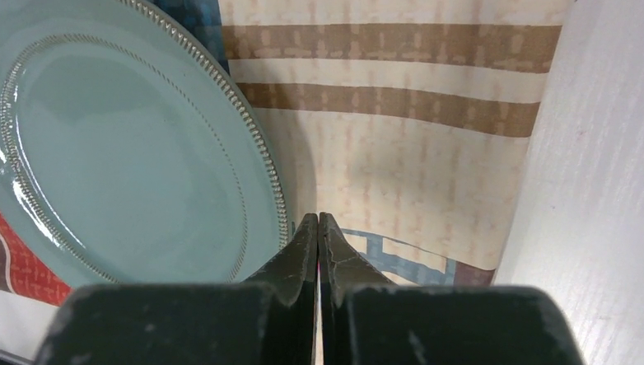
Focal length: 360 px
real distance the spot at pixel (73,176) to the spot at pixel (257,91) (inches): 6
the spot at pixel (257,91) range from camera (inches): 6
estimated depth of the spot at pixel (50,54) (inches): 7
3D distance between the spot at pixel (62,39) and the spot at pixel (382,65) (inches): 6
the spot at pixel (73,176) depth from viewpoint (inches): 9
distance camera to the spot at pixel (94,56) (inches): 7
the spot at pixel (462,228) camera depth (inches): 6
